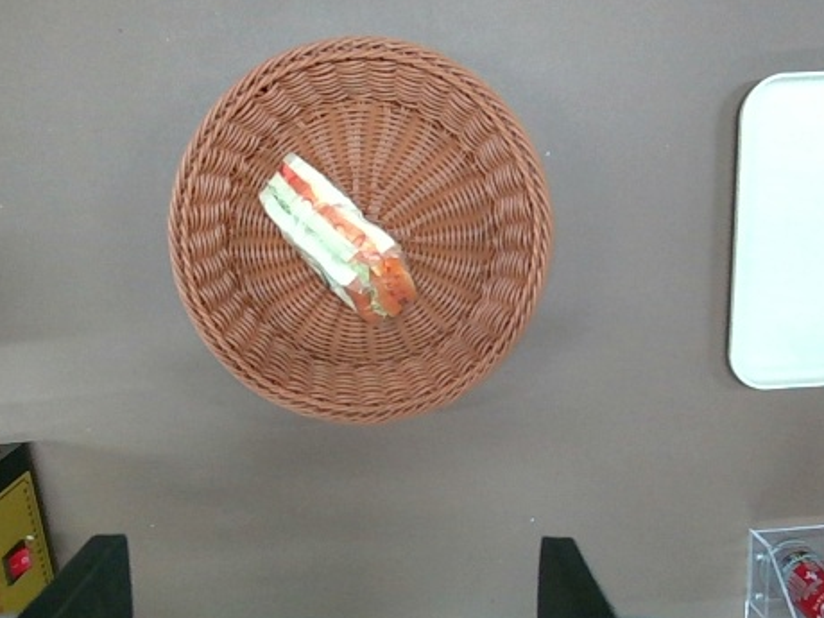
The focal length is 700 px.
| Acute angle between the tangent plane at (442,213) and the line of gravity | 87 degrees |
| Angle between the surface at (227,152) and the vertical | 28 degrees |
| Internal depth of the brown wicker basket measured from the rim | 5 centimeters |
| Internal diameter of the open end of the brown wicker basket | 28 centimeters |
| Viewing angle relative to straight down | 10 degrees |
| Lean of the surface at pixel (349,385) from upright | 37 degrees |
